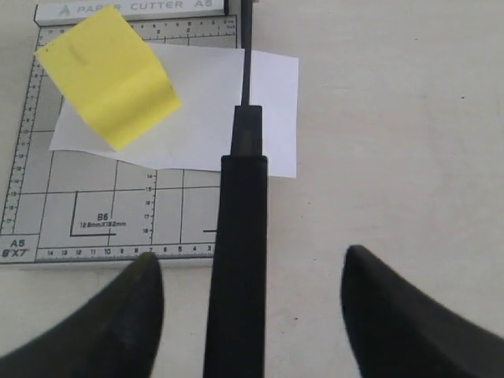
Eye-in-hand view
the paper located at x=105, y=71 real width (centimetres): 5.9
